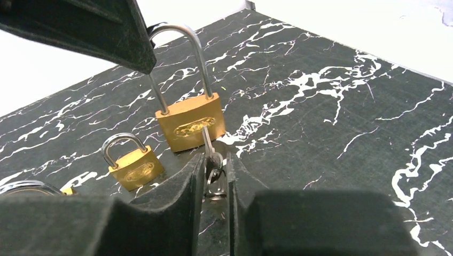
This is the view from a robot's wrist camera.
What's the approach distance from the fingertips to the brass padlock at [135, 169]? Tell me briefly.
Still 1.7 cm.

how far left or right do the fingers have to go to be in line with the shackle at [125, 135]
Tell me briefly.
Approximately 6.9 cm to the left.

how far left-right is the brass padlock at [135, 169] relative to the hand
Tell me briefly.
Approximately 6.7 cm to the left.

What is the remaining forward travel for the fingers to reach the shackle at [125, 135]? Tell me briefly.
It's 2.8 cm.

